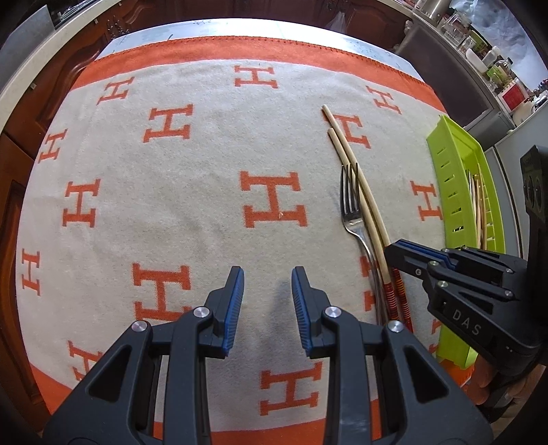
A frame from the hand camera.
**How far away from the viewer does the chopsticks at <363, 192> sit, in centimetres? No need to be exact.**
17

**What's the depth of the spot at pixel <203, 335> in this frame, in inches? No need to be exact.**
3

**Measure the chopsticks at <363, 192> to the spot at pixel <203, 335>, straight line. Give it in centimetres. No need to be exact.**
16

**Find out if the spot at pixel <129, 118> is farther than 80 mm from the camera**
yes

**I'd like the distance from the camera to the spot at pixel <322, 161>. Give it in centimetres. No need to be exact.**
17

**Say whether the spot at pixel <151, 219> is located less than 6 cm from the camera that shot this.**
no

